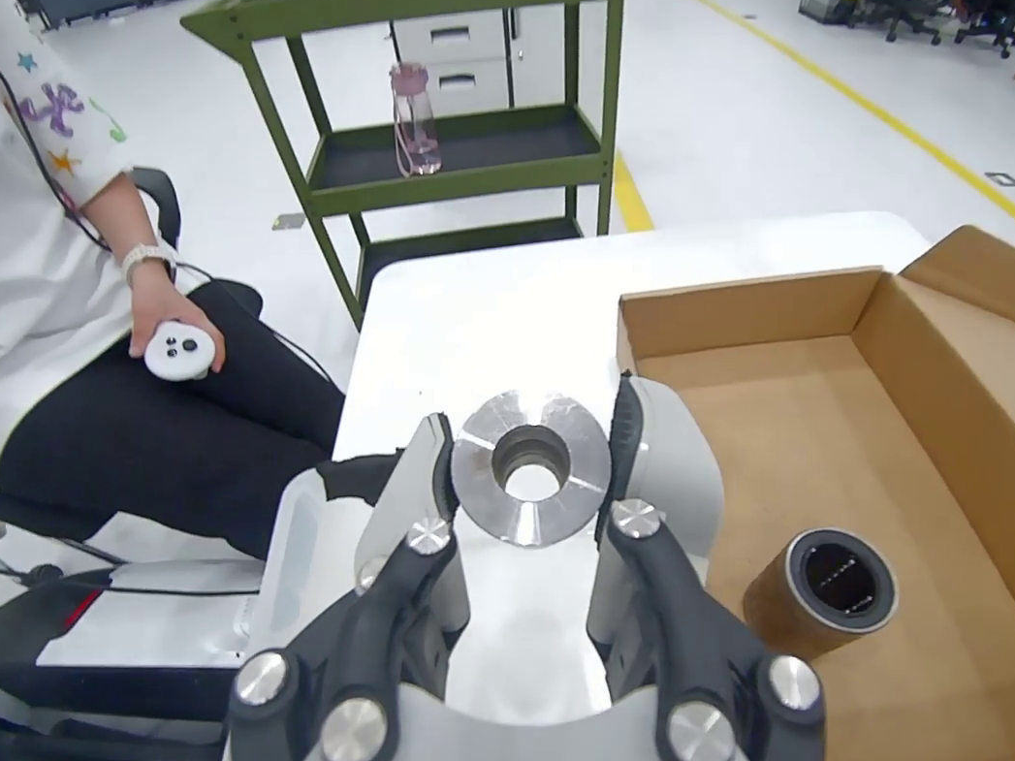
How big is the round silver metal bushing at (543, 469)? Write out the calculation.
Real size ≈ 3.7 cm
Edge pixels: (451, 463), (610, 475)
Apparent size = √((610 - 451)² + (475 - 463)²) = 159 px
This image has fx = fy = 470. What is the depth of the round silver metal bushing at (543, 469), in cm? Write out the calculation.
Distance from the camera = focal length · real size / apparent size = 470 · 3.7 / 159 = 10.9 cm
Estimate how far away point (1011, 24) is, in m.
2.407
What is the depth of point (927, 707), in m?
0.228
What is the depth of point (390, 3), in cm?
68.6
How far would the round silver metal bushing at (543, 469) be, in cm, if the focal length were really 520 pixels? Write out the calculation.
Distance from the camera = focal length · real size / apparent size = 520 · 3.7 / 159 = 12.1 cm
